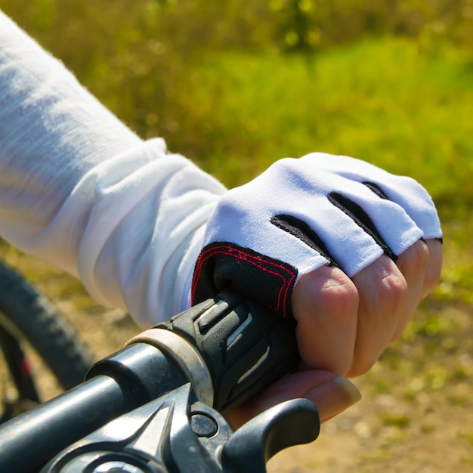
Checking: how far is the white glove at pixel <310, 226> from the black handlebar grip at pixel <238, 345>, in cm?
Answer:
5.6 centimeters
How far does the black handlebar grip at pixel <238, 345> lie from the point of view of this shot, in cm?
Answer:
36.1 centimeters
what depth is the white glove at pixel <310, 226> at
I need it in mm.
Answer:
385 millimeters
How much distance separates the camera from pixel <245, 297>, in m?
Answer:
0.379 meters
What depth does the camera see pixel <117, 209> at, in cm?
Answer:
44.4 centimeters
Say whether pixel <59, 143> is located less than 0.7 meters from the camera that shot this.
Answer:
yes
